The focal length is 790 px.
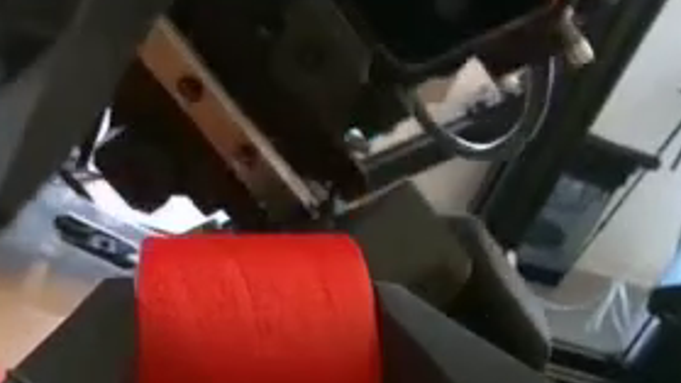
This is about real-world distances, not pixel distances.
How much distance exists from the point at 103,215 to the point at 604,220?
10.613 feet

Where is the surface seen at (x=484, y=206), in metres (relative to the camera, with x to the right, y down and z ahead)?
(0.104, 0.011, 0.626)

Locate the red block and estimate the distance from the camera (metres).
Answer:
(259,369), 0.092 metres

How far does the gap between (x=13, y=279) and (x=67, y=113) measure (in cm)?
35.6

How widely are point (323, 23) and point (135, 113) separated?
0.05 m

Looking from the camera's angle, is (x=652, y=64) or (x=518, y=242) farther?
(x=652, y=64)

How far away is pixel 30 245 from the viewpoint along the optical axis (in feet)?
1.57

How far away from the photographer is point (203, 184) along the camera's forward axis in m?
0.20

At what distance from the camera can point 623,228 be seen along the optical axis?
11.515 feet

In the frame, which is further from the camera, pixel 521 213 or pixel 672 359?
pixel 672 359

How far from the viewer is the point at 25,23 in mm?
151

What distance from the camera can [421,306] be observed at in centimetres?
9.8

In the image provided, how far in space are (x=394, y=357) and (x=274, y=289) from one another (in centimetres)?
1.6

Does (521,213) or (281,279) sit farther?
(521,213)

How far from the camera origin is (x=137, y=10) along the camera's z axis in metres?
0.15

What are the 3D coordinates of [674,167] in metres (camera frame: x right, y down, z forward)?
(1.296, -0.100, 3.452)

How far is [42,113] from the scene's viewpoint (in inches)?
5.54

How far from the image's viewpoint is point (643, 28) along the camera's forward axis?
0.58 meters
